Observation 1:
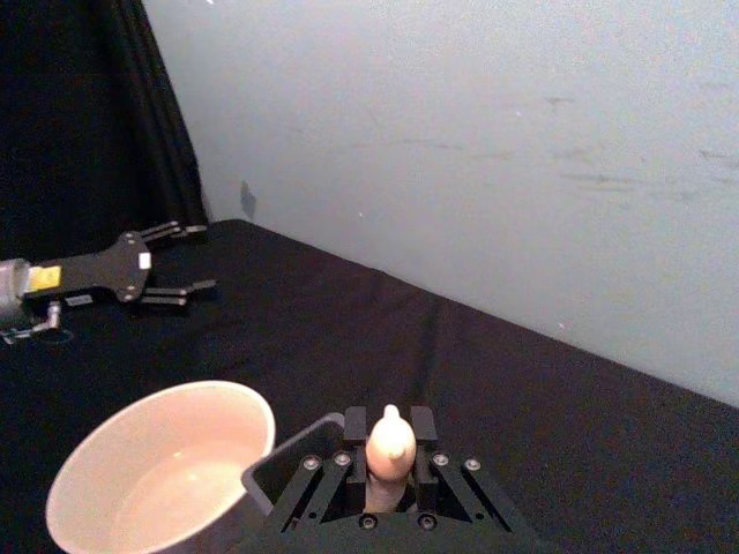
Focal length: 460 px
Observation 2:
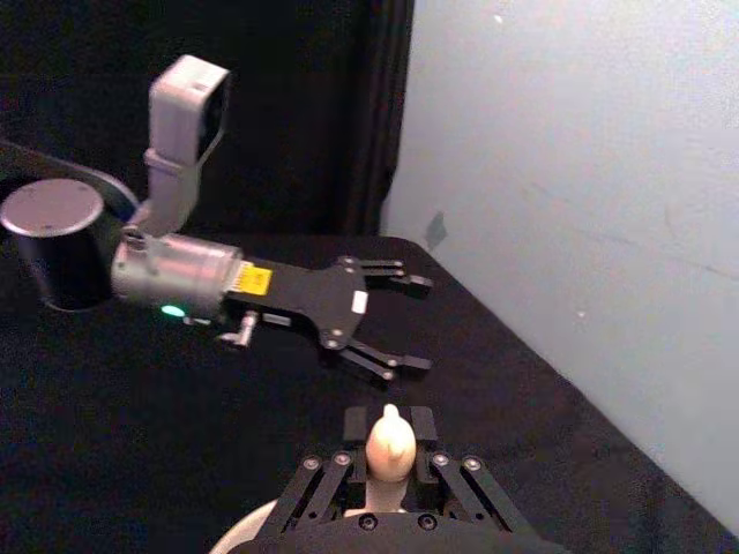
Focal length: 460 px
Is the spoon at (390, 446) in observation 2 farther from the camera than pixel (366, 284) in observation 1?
no
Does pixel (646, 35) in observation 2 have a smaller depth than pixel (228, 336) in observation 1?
yes
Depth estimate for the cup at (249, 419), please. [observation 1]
12.5 in
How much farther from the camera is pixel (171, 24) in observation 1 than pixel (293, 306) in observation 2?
19.6 in
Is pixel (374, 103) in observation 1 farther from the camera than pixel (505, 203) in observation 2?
no
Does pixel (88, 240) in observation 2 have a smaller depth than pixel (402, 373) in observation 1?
yes
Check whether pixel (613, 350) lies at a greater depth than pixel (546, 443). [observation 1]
yes
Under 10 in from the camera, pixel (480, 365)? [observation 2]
no
